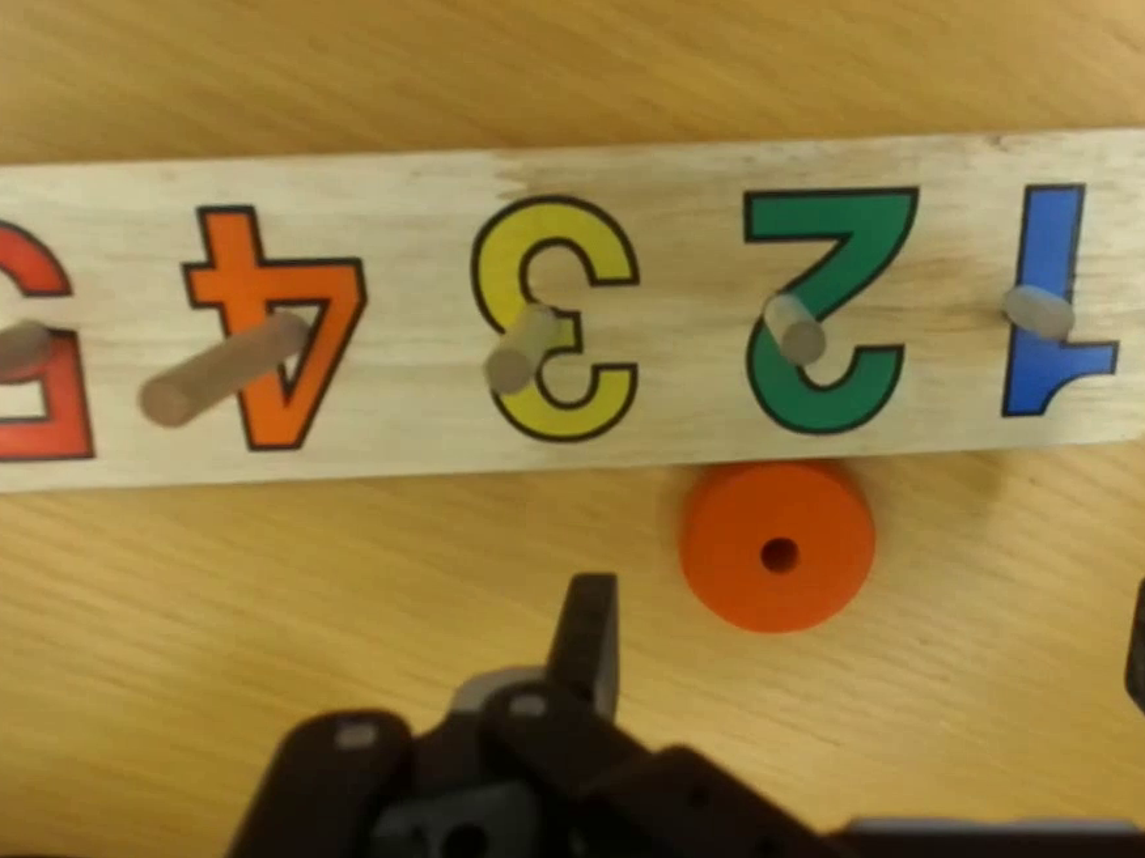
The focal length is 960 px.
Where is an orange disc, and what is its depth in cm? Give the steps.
Position in the image: (777, 521)
Endpoints: (681, 548), (874, 548)
Span in the image = 874 − 681 = 193 px
Real span ≈ 3.6 cm
Distance from the camera = focal length × real span / span in the image = 960 × 3.6 / 193 = 17.9 cm
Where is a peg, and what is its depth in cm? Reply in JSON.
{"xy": [213, 374], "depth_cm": 12.7}
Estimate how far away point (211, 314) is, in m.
0.155
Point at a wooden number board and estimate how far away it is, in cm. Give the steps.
Position in the image: (406, 246)
Endpoints: (521, 150), (532, 468)
Span in the image = √((532 − 521)² + (468 − 150)²) = 318 px
Real span ≈ 5.2 cm
Distance from the camera = focal length × real span / span in the image = 960 × 5.2 / 318 = 15.7 cm
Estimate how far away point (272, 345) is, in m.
0.145
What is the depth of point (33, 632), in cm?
19.0
